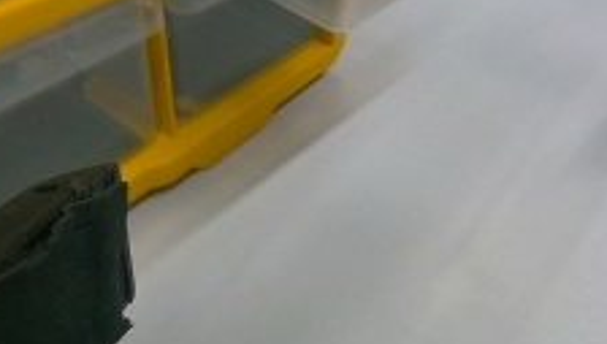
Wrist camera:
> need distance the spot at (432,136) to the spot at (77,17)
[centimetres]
Approximately 20.7 cm.
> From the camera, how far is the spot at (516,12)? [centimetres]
Approximately 46.3 cm.
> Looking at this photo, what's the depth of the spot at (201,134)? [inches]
Approximately 11.8 in.
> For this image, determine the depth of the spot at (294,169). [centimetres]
Approximately 31.9 cm.
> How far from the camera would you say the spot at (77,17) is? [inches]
Approximately 8.4 in.
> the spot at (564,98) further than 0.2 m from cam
Yes.
